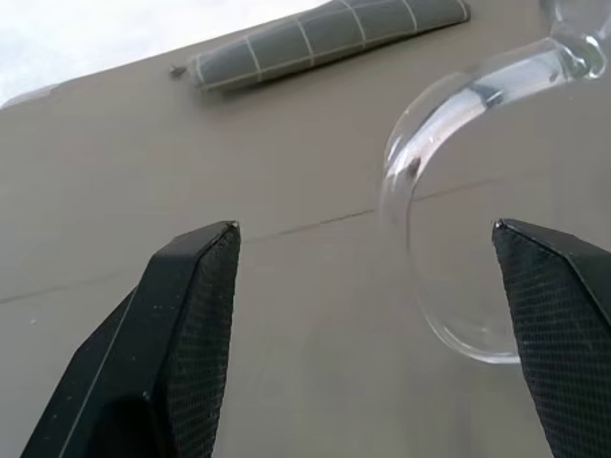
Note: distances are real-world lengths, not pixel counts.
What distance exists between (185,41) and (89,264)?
1.823ft

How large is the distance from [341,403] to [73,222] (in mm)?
219

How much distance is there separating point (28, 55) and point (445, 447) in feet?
2.610

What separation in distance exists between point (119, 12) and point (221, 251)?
732 millimetres

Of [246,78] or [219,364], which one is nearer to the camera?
[219,364]

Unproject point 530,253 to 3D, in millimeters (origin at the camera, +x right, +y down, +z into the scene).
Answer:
(37, 4, 88)

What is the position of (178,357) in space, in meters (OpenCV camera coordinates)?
(-0.015, 0.016, 0.066)

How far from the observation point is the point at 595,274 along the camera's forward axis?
0.235 feet

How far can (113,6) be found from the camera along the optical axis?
0.709 meters

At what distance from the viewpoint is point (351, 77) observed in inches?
13.98

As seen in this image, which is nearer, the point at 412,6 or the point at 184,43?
the point at 412,6

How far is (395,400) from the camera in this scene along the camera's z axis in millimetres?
140

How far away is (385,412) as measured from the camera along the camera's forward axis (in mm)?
139

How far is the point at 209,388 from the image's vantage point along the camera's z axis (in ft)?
0.250

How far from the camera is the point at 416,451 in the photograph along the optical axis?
0.420 ft

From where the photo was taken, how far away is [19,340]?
8.90 inches

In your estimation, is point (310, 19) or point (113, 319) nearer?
point (113, 319)
